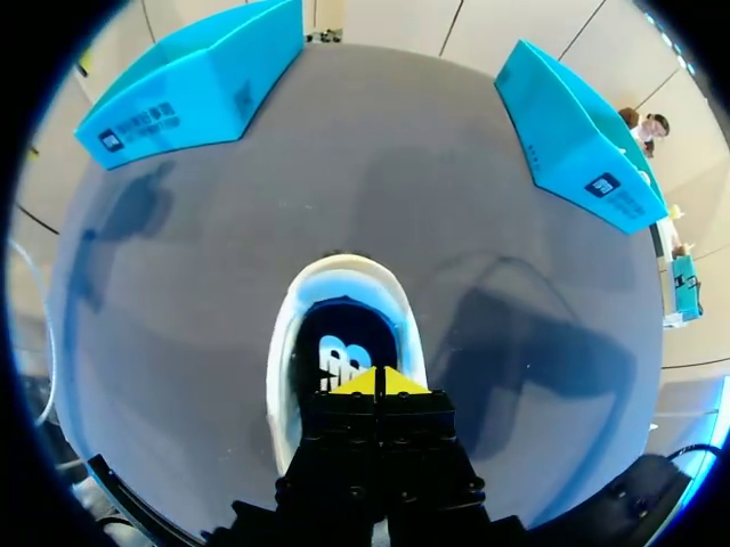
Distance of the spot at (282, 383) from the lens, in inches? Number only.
4.3
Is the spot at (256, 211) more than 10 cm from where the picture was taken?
yes
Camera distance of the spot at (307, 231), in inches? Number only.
8.4
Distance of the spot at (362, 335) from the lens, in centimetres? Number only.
12.1
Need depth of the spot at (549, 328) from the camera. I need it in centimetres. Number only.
23.4
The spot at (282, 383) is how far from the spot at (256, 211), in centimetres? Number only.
17.6
